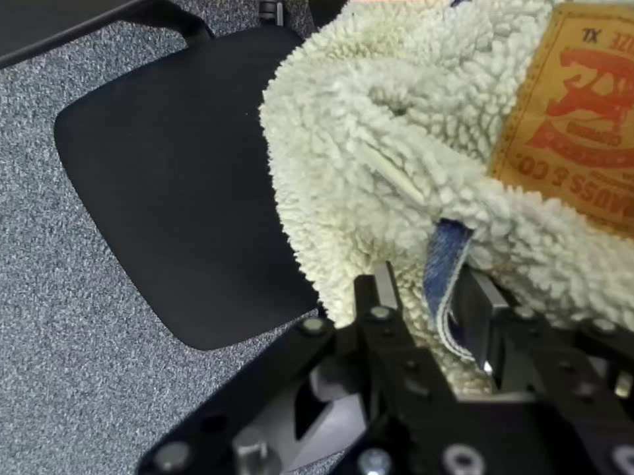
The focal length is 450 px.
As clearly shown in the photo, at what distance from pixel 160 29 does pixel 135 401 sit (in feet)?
3.376

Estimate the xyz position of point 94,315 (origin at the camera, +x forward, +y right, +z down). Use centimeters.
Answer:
(127.9, -61.3, 21.7)

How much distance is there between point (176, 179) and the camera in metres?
0.719

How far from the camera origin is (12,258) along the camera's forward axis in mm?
1225

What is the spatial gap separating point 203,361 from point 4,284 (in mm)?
562

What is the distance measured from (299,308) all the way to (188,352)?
26.61 inches

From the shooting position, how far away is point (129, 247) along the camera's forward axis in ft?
2.475

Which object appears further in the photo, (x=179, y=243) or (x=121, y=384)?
(x=121, y=384)

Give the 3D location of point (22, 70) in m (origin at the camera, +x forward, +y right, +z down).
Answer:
(1.097, -0.691, -0.395)

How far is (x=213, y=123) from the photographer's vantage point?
0.698 metres

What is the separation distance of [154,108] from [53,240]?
71.5 cm

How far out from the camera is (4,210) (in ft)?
3.897

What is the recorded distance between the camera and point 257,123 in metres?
0.697

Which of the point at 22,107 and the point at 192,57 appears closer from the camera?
the point at 192,57

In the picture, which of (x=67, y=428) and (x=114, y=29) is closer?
(x=114, y=29)

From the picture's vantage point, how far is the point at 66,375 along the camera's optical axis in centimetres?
132.9

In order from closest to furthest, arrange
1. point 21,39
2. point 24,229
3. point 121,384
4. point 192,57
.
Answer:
point 21,39 → point 192,57 → point 24,229 → point 121,384

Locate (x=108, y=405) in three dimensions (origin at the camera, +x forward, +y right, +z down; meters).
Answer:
(1.362, -0.612, 0.496)

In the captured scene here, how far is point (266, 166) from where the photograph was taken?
713mm

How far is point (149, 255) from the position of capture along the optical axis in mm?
755

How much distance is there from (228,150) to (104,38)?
23.85 inches

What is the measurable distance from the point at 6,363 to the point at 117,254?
0.842 meters

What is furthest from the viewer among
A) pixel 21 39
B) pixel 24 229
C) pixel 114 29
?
pixel 24 229
